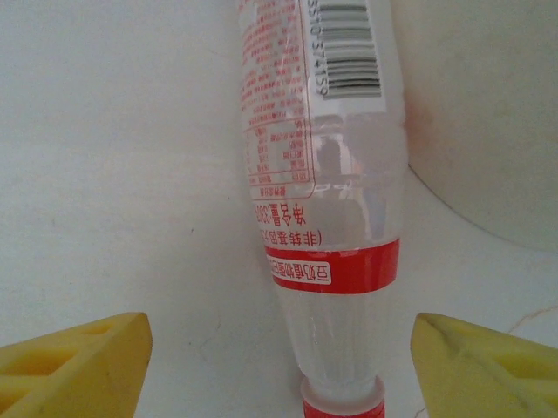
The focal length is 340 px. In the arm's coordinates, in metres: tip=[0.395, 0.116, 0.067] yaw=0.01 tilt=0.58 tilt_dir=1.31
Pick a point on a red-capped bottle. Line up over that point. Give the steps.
Red-capped bottle: pixel (323, 218)
Going straight down, the gripper lands at: (261, 300)
Error right in the picture ≈ 0.011 m
Error up in the picture ≈ 0.031 m
Picture right, in the arm's axes = (cos(yaw), sin(yaw)) = (cos(0.01), sin(0.01)) = (1.000, 0.010)
Picture up, in the arm's axes = (-sin(yaw), cos(yaw)) = (-0.010, 1.000)
Move = error right · picture right + error up · picture up = 0.011 · (1.000, 0.010) + 0.031 · (-0.010, 1.000) = (0.011, 0.031) m
Goal = tip + move = (0.395, 0.116) + (0.011, 0.031) = (0.406, 0.147) m
Distance to move = √(0.011² + 0.031²) = 0.033 m
Already lined up (within 0.02 m)? 0.033 ≥ 0.02, so no
